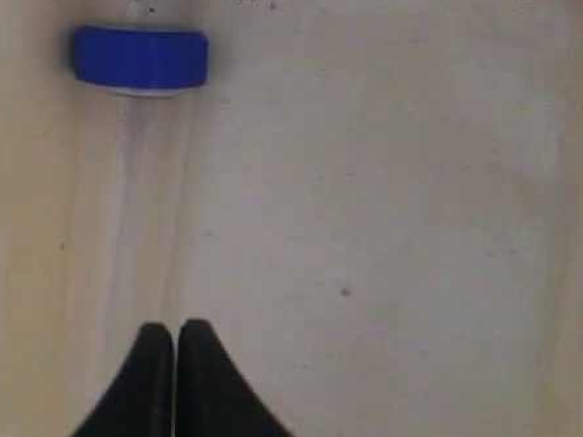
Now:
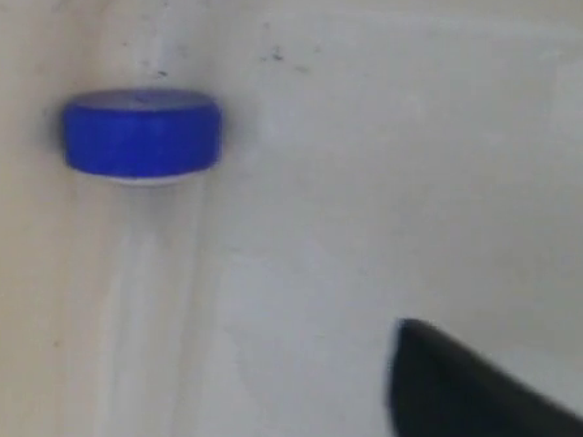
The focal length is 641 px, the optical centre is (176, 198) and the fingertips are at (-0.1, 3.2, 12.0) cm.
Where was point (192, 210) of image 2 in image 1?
[183, 122]
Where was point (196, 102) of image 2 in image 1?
[186, 30]
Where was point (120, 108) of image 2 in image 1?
[127, 29]
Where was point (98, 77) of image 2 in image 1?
[97, 10]
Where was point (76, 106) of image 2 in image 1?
[87, 27]
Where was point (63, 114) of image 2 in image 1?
[73, 36]
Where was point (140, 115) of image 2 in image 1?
[144, 35]
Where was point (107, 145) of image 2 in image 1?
[116, 59]
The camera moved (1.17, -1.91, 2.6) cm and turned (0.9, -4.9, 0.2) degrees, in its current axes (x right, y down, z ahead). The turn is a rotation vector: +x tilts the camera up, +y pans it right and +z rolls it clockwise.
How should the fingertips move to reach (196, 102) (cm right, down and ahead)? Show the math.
Match in image 1: (186, 30)
Lens distortion: small
With the camera's turn undone = (186, 30) rotated by (-0.9, 4.9, -0.2) degrees = (240, 40)
Parallax in y = 40 - 102 = -62 px
Pixels from centre = 40 - 198 = -158 px
Depth = (focal length * move down - pixels from centre * move ahead) / parallax = (641 * (-1.91) - (-158) * 2.6) / (-62) = (-1224.31 - (-410.8)) / (-62) = -813.51 / (-62) = 13.1 cm
Right of the camera = (x - centre x) * depth / focal length = (196 - 176) * 13.1 / 641 = 0.4 cm
Down from the camera = (y - centre y) * depth / focal length = (102 - 198) * 13.1 / 641 = -2.0 cm
From the fingertips = (right, down, depth) - fingertips = (0.4, -2.0, 13.1) - (-0.1, 3.2, 12.0) = (0.5, -5.2, 1.1) cm
If I closed now, would that point be between the fingertips? no
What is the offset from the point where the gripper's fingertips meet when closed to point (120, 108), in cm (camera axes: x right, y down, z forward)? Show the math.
Match in image 1: (127, 29)
Lens distortion: small
With the camera's turn undone = (127, 29) rotated by (-0.9, 4.9, -0.2) degrees = (181, 40)
Parallax in y = 40 - 108 = -68 px
Pixels from centre = 40 - 198 = -158 px
Depth = (focal length * move down - pixels from centre * move ahead) / parallax = (641 * (-1.91) - (-158) * 2.6) / (-68) = (-1224.31 - (-410.8)) / (-68) = -813.51 / (-68) = 12.0 cm
Right of the camera = (x - centre x) * depth / focal length = (120 - 176) * 12.0 / 641 = -1.0 cm
Down from the camera = (y - centre y) * depth / focal length = (108 - 198) * 12.0 / 641 = -1.7 cm
From the fingertips = (right, down, depth) - fingertips = (-1.0, -1.7, 12.0) - (-0.1, 3.2, 12.0) = (-0.9, -4.9, 0.0) cm
If I closed now, would that point be between the fingertips? no
